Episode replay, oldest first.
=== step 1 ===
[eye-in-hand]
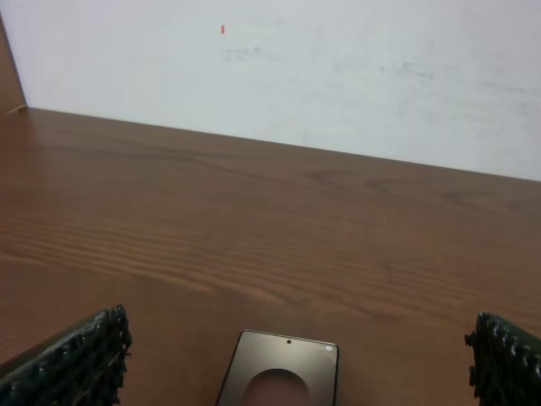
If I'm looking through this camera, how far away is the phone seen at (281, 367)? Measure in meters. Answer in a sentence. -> Judging by eye, the phone seen at (281, 367) is 0.260 m from the camera.
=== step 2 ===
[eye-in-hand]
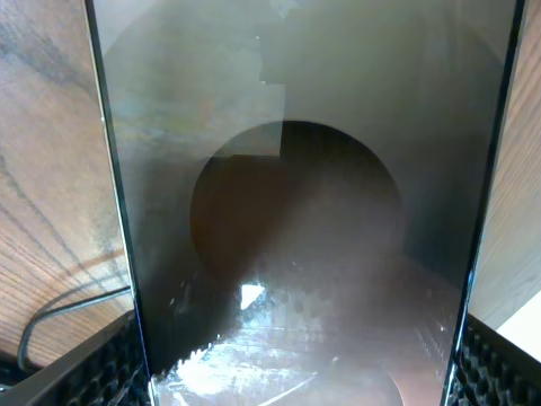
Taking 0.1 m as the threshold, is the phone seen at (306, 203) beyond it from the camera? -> nope
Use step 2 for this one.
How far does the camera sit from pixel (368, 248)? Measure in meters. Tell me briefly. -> The z-distance from the camera to pixel (368, 248) is 0.077 m.
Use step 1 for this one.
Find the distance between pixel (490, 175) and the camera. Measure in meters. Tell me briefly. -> The camera is separated from pixel (490, 175) by 0.572 m.
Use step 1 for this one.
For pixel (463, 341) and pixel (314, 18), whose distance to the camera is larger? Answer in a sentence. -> Ranking pixel (463, 341) and pixel (314, 18) by depth, the farther comes out as pixel (314, 18).
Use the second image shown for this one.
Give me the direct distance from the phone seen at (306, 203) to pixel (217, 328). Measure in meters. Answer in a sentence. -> Measured point to point, the phone seen at (306, 203) and pixel (217, 328) are 0.037 m apart.
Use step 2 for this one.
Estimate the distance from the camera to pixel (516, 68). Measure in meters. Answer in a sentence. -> From where the picture was taken, pixel (516, 68) is about 0.206 m away.
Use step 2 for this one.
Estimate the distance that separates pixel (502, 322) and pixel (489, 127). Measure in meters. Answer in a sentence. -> A string stretched from pixel (502, 322) to pixel (489, 127) would measure 0.960 m.
